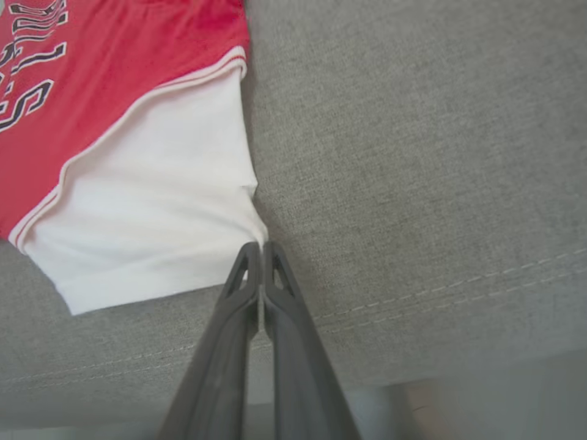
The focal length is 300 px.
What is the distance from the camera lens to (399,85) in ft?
0.415

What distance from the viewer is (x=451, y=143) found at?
0.119 m

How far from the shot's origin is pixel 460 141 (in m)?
0.119

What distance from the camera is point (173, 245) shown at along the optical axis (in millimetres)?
136

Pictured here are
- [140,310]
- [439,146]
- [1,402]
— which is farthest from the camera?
[1,402]

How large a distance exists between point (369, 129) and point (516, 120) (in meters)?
0.053

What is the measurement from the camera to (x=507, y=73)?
0.118 m

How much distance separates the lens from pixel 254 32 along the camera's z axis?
0.150 m

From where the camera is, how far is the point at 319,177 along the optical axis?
12.8cm

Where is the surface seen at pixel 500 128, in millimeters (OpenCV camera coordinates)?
(78, -35, 116)

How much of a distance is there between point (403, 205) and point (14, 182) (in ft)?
0.703

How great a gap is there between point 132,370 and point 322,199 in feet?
0.432

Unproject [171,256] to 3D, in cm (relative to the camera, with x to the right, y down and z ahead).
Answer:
(-5.7, 1.7, 13.5)

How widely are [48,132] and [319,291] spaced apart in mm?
180

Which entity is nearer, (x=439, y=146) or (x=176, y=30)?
(x=439, y=146)

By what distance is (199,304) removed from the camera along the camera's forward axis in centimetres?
13.7

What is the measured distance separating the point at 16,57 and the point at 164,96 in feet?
0.512

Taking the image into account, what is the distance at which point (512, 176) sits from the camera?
0.115m

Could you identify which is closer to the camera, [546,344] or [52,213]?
[546,344]

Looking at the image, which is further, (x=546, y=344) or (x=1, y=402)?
(x=1, y=402)

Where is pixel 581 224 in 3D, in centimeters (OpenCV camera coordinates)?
(10.3, 0.2, 11.1)

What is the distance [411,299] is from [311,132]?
81 mm

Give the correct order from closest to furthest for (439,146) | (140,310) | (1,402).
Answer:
(439,146) < (140,310) < (1,402)
